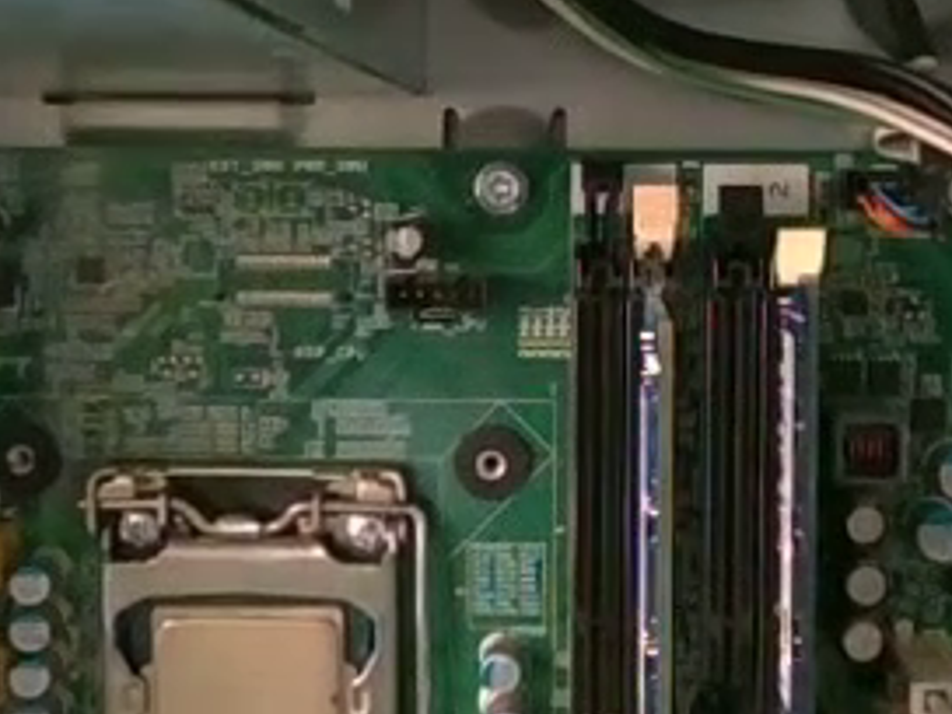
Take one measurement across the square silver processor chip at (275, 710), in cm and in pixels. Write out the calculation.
True size ~ 3.1 cm
Edges: (148, 710), (348, 710)
Apparent size = 348 - 148 = 200 px
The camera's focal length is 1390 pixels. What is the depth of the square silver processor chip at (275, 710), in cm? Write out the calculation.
Depth = focal length * true size / apparent size = 1390 * 3.1 / 200 = 21.5 cm
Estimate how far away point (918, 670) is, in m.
0.20
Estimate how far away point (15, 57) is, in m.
0.16
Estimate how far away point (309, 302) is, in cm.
21.9
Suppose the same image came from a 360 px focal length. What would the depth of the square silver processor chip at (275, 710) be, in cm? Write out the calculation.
Depth = focal length * true size / apparent size = 360 * 3.1 / 200 = 5.6 cm
